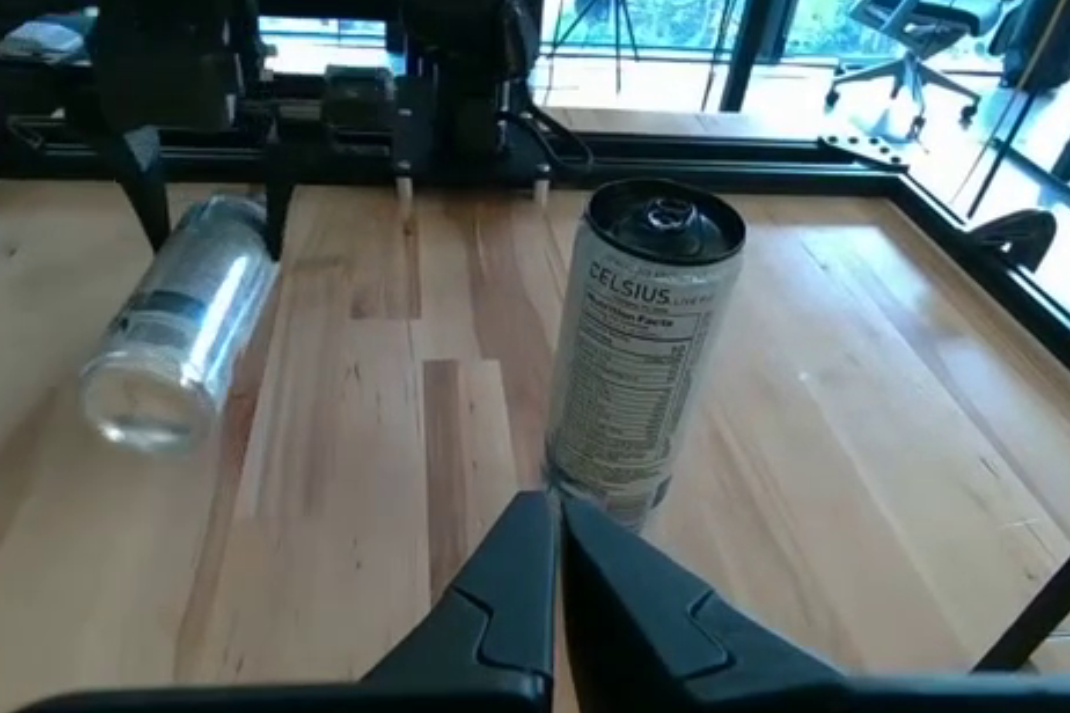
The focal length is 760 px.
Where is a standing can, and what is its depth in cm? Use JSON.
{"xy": [645, 348], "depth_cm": 26.0}
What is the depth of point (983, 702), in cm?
3.6
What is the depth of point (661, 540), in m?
0.348
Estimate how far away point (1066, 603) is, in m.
0.244
